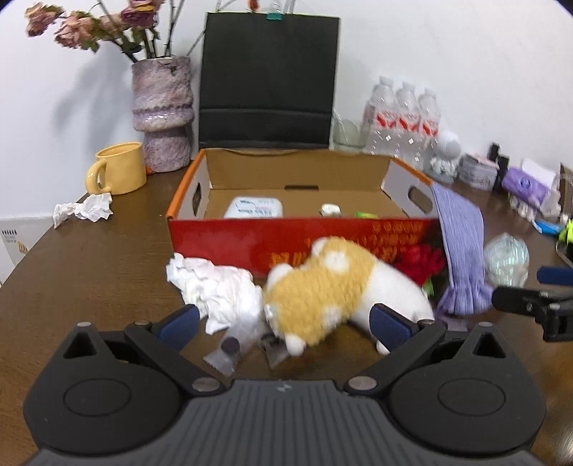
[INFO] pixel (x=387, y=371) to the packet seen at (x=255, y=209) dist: 23.9 centimeters
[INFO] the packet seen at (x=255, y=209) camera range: 28.4 centimeters
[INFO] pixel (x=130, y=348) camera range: 7.8 centimeters
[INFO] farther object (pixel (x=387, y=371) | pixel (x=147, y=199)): pixel (x=147, y=199)
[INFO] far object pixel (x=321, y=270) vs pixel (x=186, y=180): pixel (x=186, y=180)
